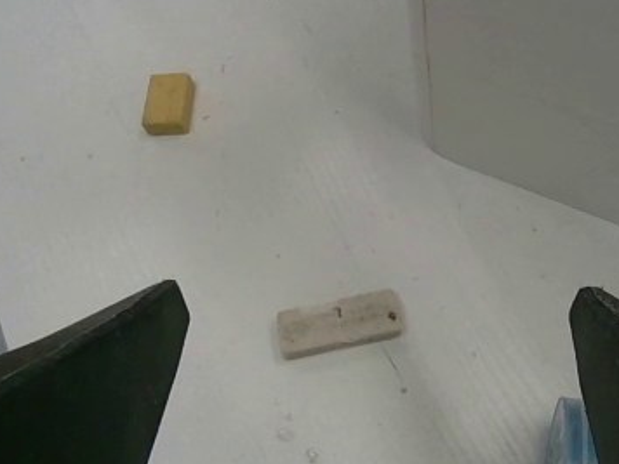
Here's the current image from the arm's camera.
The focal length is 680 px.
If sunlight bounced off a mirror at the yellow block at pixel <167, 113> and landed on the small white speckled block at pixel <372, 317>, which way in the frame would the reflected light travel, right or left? Right
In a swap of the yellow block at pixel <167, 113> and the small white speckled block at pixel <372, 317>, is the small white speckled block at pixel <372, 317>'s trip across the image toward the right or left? Left
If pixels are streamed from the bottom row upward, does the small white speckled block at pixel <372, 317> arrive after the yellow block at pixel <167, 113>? No
